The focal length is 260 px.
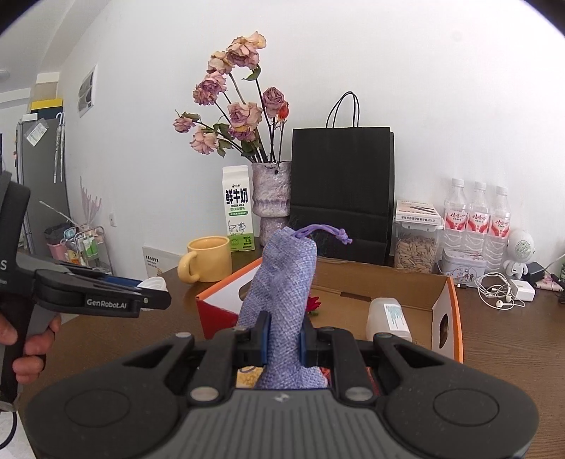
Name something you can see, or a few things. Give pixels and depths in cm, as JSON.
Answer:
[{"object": "purple pouch", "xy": [282, 293], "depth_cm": 12.7}]

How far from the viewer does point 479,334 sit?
323 millimetres

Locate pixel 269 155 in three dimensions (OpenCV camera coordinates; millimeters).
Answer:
(-38, -280, 703)

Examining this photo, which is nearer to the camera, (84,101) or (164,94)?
(164,94)

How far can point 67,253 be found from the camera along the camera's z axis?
1565 mm

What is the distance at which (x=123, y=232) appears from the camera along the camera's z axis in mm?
1404

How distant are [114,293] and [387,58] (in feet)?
2.480

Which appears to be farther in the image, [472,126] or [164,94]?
[164,94]

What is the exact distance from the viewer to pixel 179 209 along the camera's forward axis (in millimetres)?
1061

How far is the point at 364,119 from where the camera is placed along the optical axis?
1.973 ft

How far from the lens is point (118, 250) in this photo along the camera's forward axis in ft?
4.936

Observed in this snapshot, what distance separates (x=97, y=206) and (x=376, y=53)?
6.255 ft

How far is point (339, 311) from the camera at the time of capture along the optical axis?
0.424m

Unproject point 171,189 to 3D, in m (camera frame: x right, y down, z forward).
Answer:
(-0.489, -0.287, 1.054)

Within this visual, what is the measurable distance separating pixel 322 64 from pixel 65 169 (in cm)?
257.9

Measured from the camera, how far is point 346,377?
0.063 m

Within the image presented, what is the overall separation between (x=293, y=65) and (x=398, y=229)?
0.563m

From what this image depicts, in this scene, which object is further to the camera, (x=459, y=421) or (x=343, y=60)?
(x=343, y=60)
